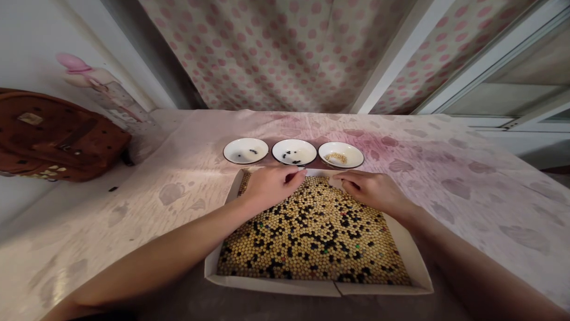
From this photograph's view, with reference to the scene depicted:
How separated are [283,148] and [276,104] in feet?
1.367

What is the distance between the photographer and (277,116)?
1.738ft

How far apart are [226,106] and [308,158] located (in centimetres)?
58.9

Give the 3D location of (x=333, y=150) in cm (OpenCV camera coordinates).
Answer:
(13.7, -3.8, 41.3)

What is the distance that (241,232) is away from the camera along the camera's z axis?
264 mm

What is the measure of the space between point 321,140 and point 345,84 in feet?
1.179

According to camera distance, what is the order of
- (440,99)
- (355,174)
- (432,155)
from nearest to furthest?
(355,174)
(432,155)
(440,99)

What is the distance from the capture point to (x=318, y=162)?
0.385 m

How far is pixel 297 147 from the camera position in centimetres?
39.8

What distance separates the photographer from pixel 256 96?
0.623 m

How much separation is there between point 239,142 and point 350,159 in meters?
0.292

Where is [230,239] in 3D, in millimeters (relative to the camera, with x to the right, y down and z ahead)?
(-96, 180, 256)

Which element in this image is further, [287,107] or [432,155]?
[287,107]

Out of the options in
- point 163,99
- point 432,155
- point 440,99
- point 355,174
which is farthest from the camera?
point 440,99

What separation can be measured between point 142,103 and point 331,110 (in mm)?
799

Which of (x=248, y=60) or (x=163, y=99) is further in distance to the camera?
(x=163, y=99)

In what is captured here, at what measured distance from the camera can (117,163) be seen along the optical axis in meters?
0.346

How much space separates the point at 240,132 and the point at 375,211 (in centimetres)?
43.8

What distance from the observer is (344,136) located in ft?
1.551

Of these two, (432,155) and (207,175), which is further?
(432,155)

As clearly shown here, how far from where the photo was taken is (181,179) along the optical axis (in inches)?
13.16

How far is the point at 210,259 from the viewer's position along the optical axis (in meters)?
0.218

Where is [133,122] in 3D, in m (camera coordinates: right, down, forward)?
(-0.425, -0.141, 0.382)
